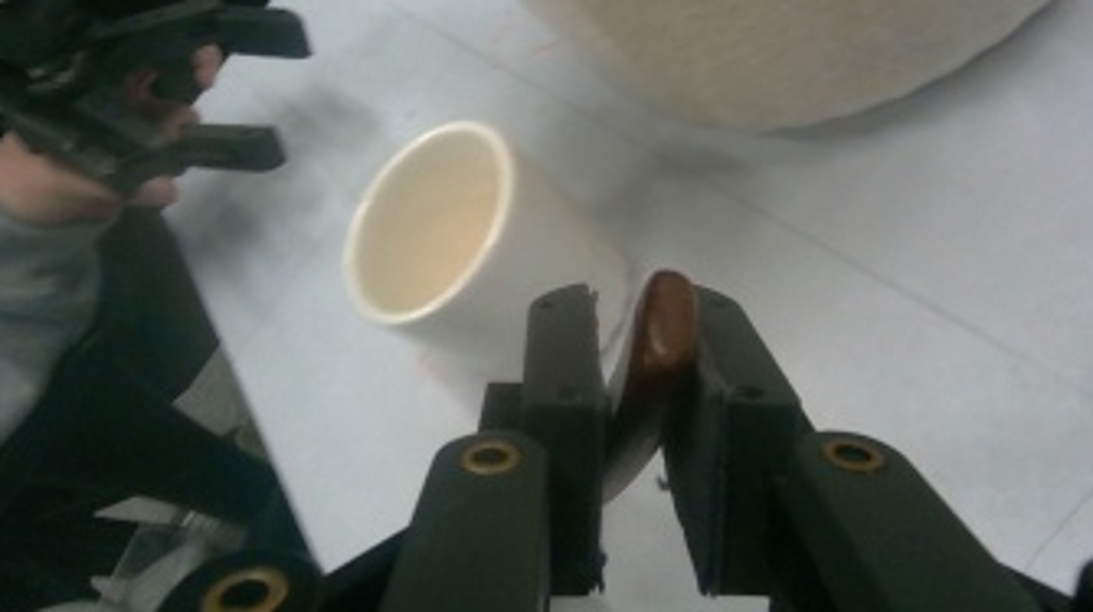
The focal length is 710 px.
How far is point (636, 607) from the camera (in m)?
0.20
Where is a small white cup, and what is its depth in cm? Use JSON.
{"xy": [453, 289], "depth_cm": 18.1}
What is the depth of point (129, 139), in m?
0.30
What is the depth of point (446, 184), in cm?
22.5
